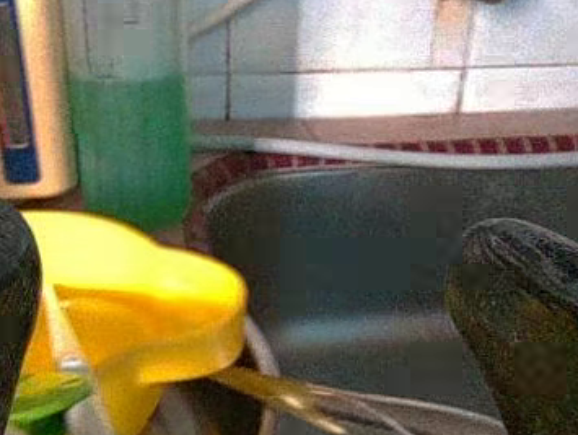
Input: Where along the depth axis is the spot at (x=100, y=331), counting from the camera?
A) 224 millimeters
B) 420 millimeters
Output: A
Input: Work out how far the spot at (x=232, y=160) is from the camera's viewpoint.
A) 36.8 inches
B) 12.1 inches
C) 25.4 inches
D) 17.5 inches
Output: D
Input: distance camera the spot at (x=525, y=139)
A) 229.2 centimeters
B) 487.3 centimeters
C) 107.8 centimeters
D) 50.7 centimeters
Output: D
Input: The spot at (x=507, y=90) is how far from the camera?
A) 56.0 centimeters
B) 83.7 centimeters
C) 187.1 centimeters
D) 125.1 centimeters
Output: A
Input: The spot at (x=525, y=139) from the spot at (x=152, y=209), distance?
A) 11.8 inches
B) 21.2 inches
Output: A
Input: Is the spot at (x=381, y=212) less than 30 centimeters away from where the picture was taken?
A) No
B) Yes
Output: A
